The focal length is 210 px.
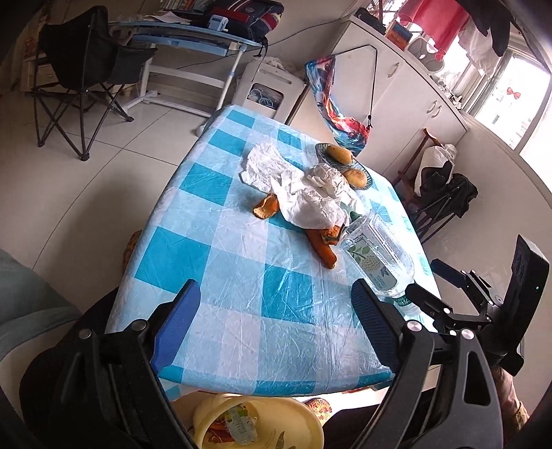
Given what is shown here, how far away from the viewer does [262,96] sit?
3.632ft

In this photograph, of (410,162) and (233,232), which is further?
(410,162)

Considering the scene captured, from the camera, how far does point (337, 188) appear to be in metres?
0.318

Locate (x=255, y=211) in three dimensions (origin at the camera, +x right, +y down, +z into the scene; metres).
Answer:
(-0.022, -0.014, 0.245)

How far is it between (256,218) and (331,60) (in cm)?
114.8

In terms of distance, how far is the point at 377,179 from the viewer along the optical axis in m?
0.522

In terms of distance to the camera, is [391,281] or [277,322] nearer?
[277,322]

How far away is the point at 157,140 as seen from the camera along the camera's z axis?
0.896 meters

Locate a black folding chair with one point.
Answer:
[79, 69]

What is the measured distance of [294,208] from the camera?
26.8 cm

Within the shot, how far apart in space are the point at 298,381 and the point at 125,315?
0.147 metres

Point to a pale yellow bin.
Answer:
[293,414]

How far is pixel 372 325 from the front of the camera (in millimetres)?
83

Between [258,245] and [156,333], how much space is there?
16.0cm

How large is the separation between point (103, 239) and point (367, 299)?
72.1cm

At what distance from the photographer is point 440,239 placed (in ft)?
3.970

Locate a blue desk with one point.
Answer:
(193, 38)

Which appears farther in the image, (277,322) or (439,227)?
(439,227)

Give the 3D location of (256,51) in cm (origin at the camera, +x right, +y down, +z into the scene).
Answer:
(-10.4, -99.8, 92.4)

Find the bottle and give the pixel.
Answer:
(376,256)

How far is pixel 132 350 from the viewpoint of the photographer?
0.052 meters
